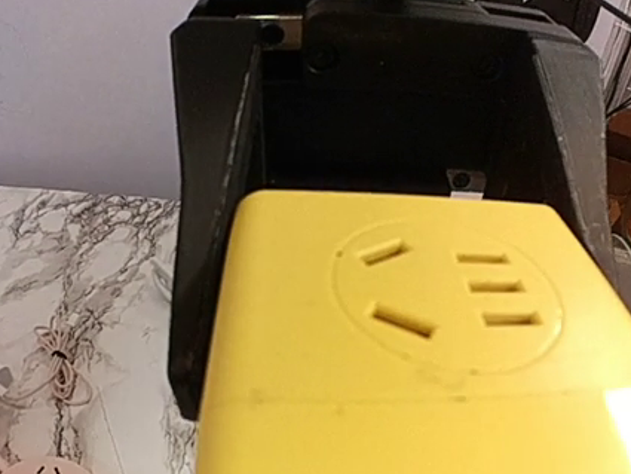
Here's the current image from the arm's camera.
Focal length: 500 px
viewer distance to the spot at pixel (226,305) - 6.0 cm
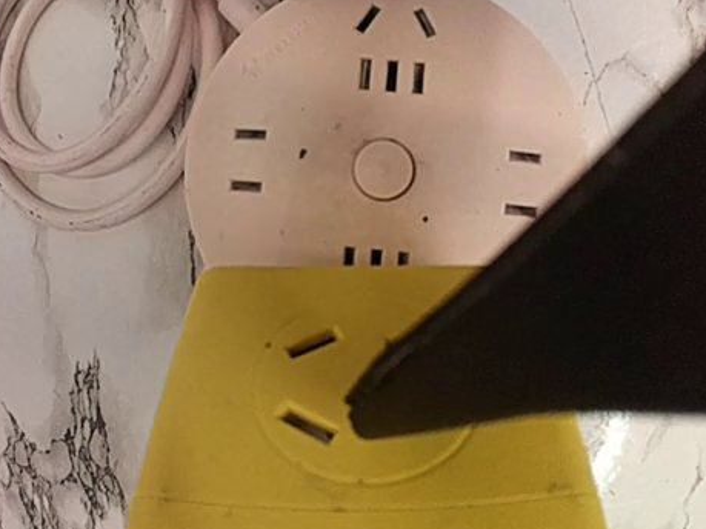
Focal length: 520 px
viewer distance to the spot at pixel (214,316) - 7.7 cm
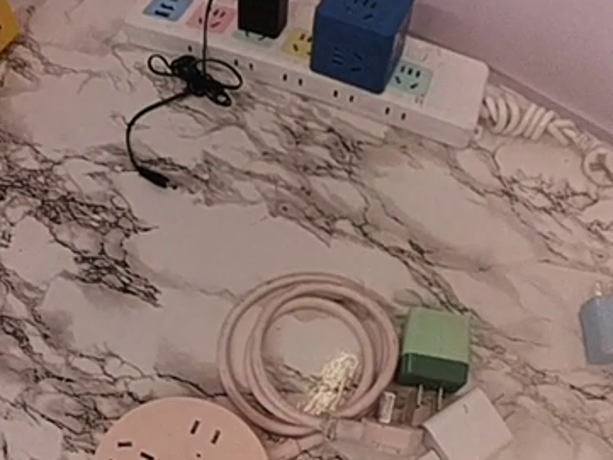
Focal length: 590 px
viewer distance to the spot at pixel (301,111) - 45.6 cm
